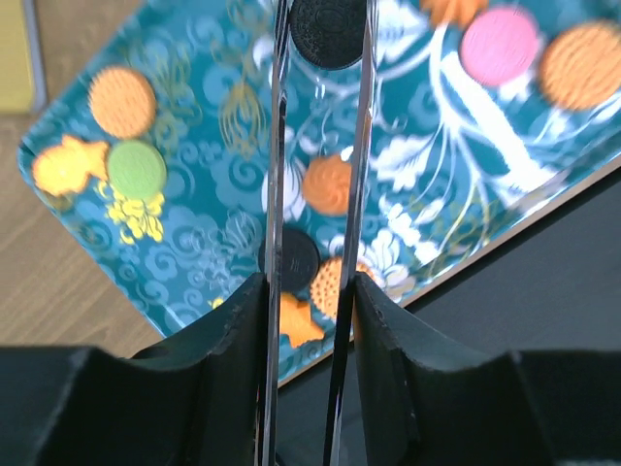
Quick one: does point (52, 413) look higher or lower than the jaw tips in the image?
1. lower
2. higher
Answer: 1. lower
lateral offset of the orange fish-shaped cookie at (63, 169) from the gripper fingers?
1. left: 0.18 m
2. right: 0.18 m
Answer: 1. left: 0.18 m
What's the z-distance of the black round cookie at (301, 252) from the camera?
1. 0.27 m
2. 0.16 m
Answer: 1. 0.27 m
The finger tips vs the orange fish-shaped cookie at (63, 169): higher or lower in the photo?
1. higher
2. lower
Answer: 2. lower
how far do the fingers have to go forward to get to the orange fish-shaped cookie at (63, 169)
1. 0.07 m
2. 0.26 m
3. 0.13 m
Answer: 3. 0.13 m
